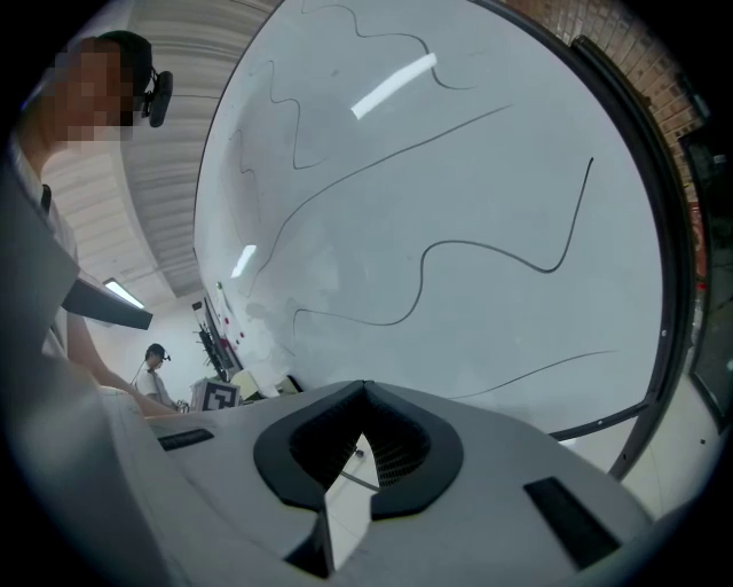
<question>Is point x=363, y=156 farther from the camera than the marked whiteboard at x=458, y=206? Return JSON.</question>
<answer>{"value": true}</answer>
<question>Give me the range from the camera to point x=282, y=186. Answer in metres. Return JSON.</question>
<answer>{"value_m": 0.205}</answer>
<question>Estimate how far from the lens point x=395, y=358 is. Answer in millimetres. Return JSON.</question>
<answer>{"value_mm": 192}</answer>
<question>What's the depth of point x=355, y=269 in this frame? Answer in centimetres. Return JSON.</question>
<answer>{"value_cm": 18.3}</answer>
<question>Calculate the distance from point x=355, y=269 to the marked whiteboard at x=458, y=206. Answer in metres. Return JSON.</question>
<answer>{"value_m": 0.114}</answer>
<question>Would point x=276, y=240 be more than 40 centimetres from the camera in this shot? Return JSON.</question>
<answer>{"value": false}</answer>
